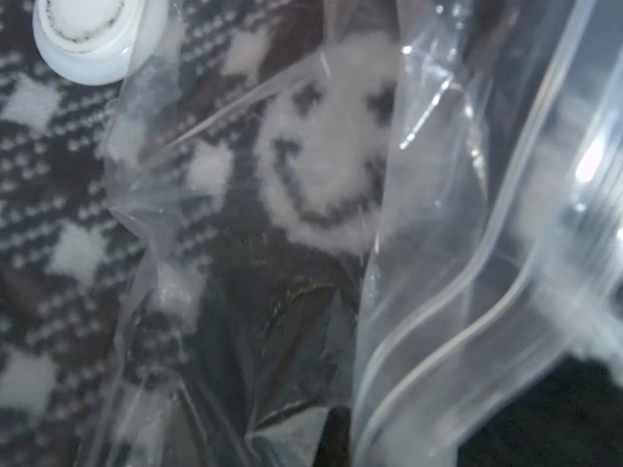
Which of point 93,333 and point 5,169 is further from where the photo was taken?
point 5,169

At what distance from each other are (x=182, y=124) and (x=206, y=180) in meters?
0.02

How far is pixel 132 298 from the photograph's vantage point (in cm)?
15.2

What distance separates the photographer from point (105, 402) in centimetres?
14.4

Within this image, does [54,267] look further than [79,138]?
No

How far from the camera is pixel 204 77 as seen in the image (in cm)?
16.4

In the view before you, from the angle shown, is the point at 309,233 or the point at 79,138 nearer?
the point at 309,233

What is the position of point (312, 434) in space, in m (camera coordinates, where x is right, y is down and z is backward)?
(0.001, 0.055, -0.133)

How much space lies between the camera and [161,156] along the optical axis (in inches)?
6.20

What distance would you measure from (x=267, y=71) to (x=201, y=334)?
3.70 inches

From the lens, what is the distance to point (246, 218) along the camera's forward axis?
15.7cm

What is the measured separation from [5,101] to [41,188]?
0.04m

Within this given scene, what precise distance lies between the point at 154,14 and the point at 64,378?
0.442 feet

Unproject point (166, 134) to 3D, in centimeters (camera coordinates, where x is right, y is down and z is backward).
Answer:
(-5.4, -3.6, -16.0)

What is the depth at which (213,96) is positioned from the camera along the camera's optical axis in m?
0.16

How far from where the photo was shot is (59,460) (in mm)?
145

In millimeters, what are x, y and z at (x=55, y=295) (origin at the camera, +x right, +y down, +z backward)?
(-90, 19, -159)

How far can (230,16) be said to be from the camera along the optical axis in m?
0.17

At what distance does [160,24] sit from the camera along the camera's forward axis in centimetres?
17.5
